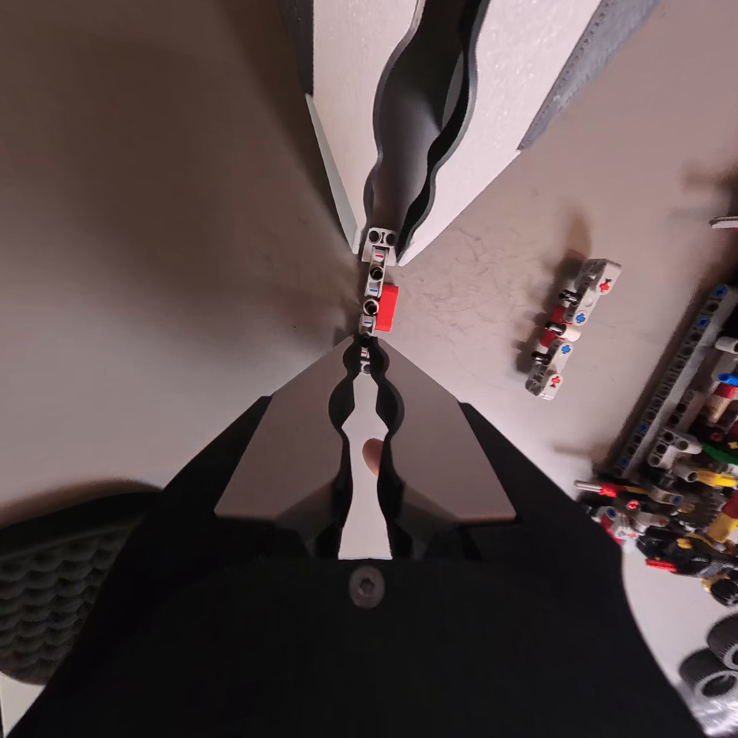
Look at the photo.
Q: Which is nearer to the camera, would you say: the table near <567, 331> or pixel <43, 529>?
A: The table near <567, 331>
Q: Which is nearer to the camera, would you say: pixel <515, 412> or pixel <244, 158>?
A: Pixel <244, 158>
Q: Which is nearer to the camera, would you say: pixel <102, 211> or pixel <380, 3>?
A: Pixel <380, 3>
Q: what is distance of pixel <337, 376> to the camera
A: 10.5 centimetres
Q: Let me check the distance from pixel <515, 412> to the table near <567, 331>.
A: 5.6 centimetres
